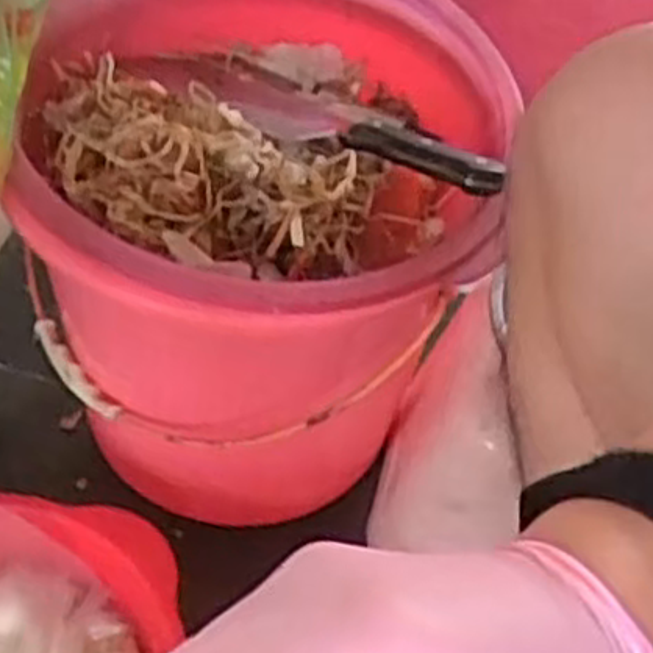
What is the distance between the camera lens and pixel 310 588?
230 mm

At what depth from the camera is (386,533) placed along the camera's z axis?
0.85 metres

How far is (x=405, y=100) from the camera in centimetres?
79.2

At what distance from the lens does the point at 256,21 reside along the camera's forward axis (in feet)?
2.66

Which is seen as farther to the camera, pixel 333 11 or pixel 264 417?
pixel 333 11

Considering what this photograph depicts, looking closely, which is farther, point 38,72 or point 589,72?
point 38,72

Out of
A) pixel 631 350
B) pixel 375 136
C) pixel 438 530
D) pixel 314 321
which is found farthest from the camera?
pixel 438 530

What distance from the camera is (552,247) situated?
0.45 m

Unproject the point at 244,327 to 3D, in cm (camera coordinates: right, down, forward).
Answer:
(-4.4, 0.0, 59.0)

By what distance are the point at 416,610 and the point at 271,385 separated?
0.45 m

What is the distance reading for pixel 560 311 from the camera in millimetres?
463

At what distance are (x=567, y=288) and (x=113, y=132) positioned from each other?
0.986 ft

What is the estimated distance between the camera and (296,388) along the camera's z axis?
2.263 feet

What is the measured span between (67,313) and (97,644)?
8.67 inches

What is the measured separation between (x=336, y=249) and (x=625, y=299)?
10.94 inches

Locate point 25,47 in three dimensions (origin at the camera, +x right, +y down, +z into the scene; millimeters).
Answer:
(-151, -140, 538)

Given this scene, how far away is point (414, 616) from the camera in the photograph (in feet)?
0.74

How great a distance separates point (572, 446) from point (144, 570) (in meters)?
0.33

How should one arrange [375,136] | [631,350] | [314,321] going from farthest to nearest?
[375,136] → [314,321] → [631,350]

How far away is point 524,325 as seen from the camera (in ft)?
1.61

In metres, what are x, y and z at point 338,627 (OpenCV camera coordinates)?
(0.002, 0.059, 0.220)

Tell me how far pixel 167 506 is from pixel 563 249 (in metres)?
0.50

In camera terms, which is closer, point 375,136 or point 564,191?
point 564,191
